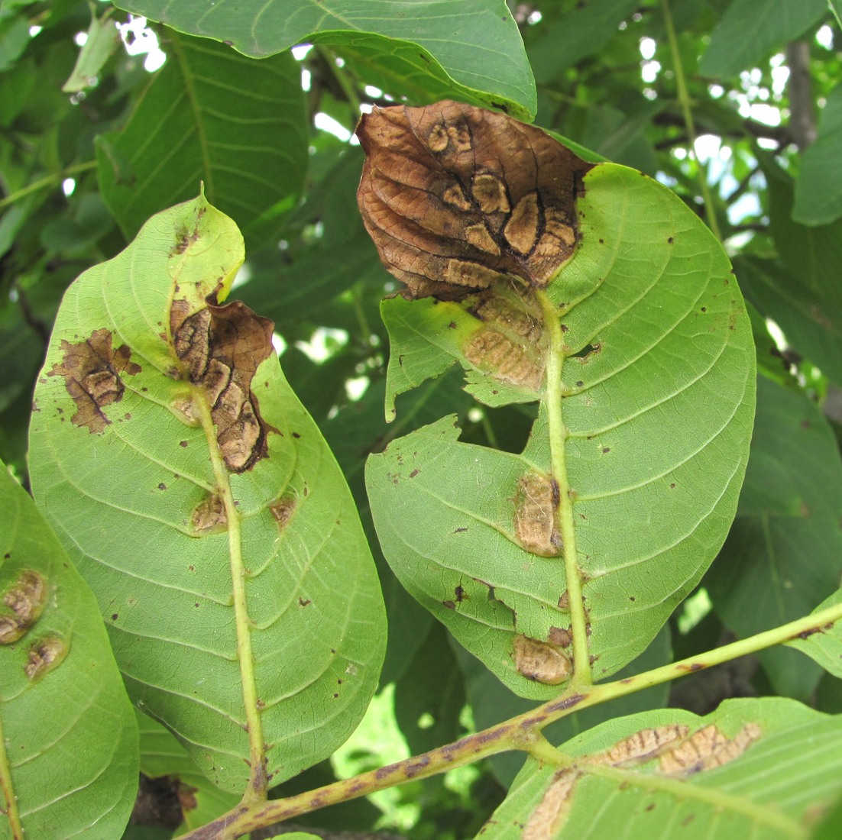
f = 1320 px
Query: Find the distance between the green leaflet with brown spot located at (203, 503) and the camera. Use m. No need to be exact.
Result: Approximately 0.24 m.
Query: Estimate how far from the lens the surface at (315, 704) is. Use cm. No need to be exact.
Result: I'd estimate 24 cm.
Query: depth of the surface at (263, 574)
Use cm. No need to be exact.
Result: 24 cm.
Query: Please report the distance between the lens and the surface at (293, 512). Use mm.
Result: Close to 239 mm.
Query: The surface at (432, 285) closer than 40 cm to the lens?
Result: yep
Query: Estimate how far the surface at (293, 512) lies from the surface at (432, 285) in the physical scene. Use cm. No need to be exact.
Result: Estimated: 5 cm.
